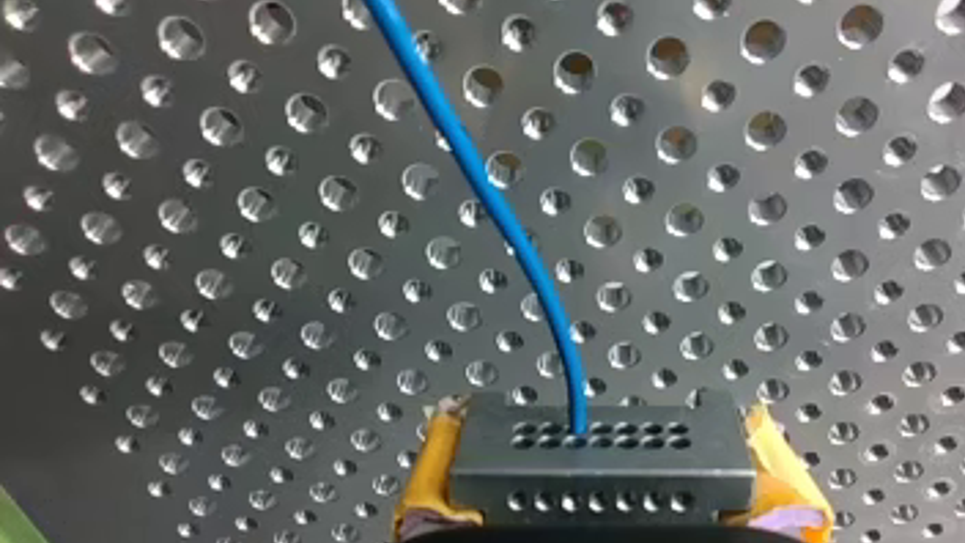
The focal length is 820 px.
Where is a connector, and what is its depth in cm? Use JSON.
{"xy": [604, 481], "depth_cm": 11.1}
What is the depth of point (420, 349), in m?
0.226
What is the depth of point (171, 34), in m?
0.174
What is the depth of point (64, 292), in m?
0.214
